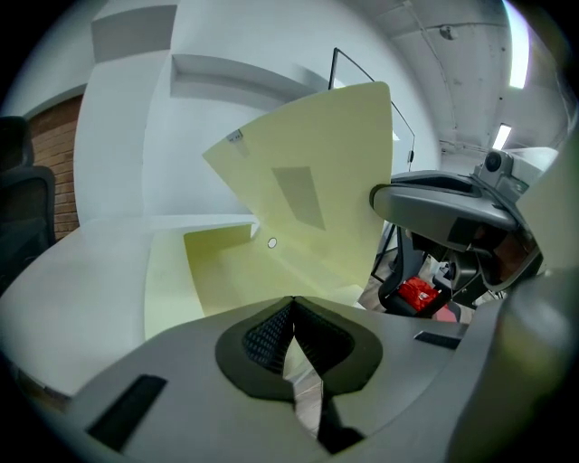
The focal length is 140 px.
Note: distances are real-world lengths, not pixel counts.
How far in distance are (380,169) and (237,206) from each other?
76.8 centimetres

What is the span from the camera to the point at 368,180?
90 mm

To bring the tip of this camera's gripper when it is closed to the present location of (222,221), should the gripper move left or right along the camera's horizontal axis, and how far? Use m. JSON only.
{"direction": "left", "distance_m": 0.274}

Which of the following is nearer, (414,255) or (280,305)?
(280,305)

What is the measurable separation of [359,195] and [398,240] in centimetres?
74.5

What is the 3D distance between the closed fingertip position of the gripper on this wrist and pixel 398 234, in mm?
763

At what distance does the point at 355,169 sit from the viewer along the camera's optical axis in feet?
0.296

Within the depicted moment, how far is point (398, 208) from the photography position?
7.3 centimetres

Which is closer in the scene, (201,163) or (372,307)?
(201,163)

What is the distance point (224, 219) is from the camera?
20.91 inches

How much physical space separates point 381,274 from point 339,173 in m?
1.966

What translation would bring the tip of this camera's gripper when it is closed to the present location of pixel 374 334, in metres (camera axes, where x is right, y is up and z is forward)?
(0.030, 0.007, -0.064)

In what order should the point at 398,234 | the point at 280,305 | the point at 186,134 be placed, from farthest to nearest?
the point at 398,234
the point at 186,134
the point at 280,305

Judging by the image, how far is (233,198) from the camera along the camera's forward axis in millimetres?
725

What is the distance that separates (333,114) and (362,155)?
3.5 cm

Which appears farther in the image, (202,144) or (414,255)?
(414,255)

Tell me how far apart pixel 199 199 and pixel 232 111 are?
1.613 ft

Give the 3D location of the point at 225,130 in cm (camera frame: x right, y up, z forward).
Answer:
(-32.0, 50.5, 56.4)

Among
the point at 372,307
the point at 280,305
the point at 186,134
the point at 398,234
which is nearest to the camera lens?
the point at 280,305

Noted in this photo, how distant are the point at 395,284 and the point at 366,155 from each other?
2.872ft

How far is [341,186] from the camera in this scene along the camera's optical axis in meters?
0.104

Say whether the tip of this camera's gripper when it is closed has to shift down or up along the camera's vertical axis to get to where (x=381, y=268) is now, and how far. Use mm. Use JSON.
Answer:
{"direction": "down", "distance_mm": 484}

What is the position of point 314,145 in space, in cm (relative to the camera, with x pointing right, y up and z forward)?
(1.9, 6.4, 9.3)

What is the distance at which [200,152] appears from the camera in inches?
21.73

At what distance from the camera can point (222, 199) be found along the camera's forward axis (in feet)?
2.287

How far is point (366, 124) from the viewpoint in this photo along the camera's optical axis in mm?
68

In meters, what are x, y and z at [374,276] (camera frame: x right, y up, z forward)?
(0.978, -0.528, 1.359)
